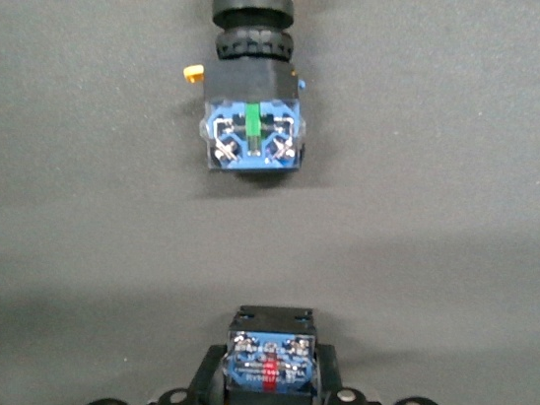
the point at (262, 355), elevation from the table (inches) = 1.2
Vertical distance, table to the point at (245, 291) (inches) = 0.0
